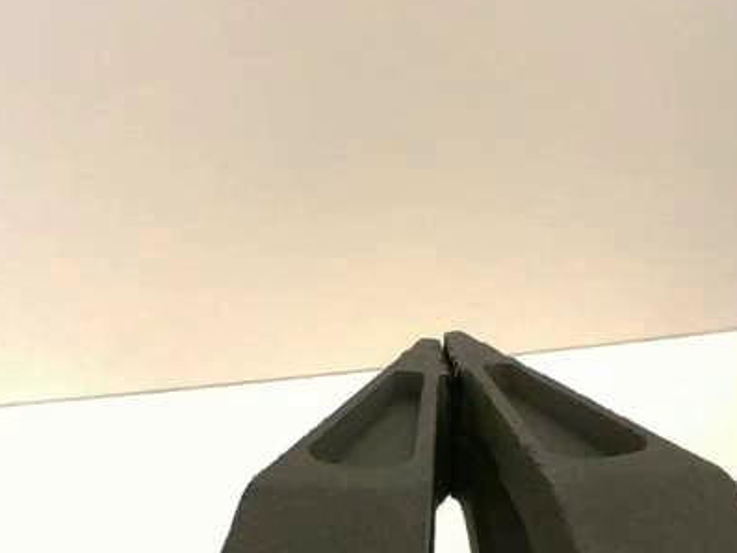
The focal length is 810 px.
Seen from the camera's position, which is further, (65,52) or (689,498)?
(65,52)

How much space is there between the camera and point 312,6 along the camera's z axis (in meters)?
0.59

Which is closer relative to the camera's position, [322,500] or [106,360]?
[322,500]

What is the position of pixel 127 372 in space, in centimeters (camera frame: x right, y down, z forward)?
(-21.7, 8.6, 73.8)

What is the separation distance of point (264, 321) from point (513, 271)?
23.6cm

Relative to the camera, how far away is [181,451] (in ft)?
2.19

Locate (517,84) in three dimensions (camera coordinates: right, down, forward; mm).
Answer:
(123, -159, 654)

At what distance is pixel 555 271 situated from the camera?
2.521ft

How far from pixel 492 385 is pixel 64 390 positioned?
2.271ft

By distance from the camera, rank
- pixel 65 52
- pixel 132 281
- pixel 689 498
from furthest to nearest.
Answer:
pixel 132 281 > pixel 65 52 > pixel 689 498

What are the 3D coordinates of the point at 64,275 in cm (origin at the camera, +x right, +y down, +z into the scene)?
(-25.2, -0.1, 67.3)

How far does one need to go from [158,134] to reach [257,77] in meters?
0.09

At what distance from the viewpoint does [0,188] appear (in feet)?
2.04

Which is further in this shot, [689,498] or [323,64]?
[323,64]

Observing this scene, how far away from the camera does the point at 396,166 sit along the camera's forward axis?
26.56 inches

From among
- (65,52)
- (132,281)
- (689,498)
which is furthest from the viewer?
(132,281)

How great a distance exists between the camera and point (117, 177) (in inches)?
25.02

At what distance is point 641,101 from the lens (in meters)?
0.69

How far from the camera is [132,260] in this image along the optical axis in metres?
0.68

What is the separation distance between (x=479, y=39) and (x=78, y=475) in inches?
18.37

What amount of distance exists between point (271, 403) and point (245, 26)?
32.5 cm

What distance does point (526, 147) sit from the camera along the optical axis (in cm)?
68.8

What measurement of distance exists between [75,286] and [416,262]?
29.5cm
